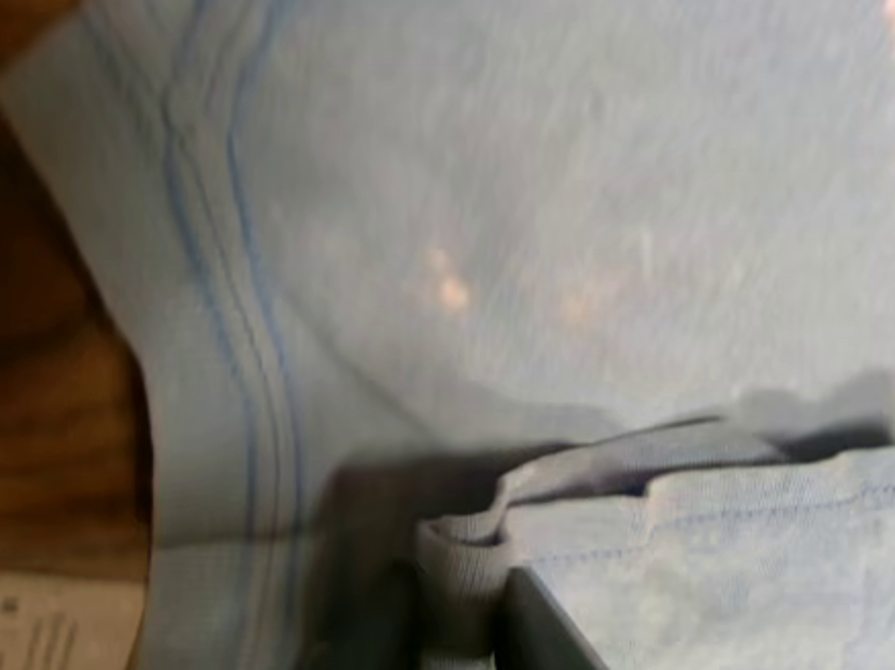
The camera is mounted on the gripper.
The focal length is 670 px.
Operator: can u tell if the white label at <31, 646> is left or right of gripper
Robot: left
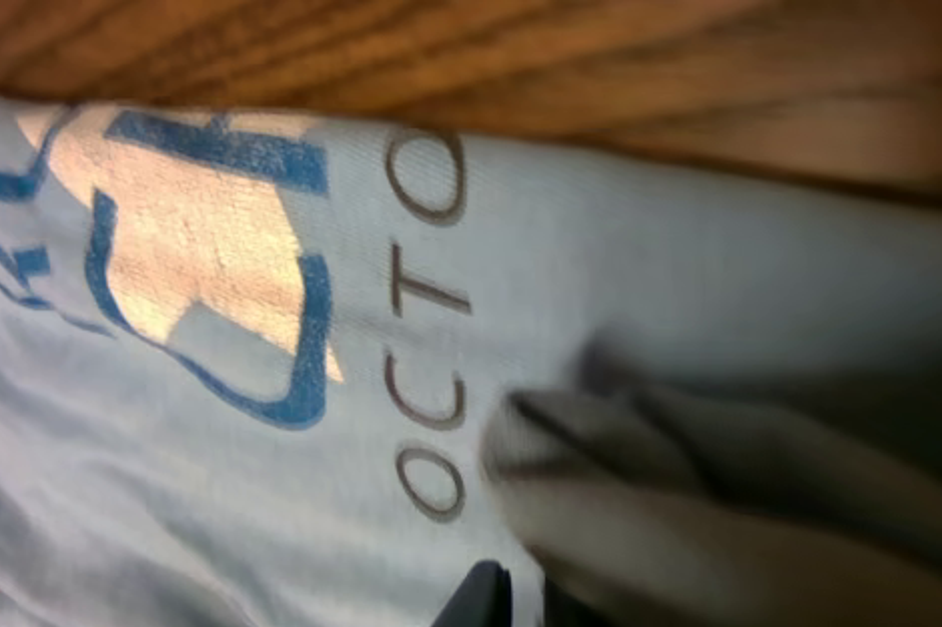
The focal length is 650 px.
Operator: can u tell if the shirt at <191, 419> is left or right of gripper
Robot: left
